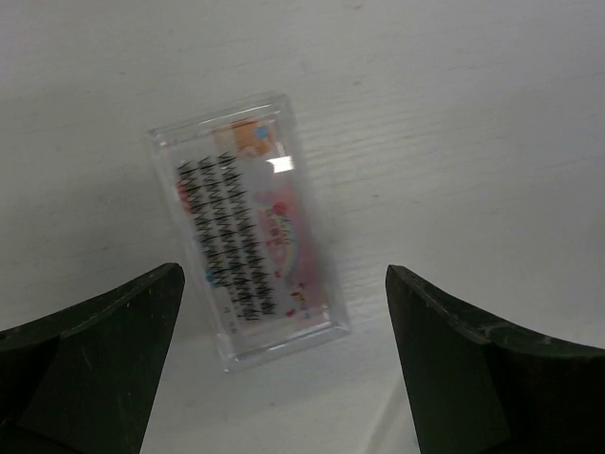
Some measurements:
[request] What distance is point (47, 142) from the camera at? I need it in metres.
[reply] 0.156 metres
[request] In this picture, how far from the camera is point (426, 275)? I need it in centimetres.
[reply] 18.9 centimetres
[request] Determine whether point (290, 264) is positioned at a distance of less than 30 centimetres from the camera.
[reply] yep
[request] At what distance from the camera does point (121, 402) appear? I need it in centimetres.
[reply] 9.8 centimetres
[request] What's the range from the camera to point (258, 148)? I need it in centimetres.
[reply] 16.9 centimetres
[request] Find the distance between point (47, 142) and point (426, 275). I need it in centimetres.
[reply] 18.4 centimetres
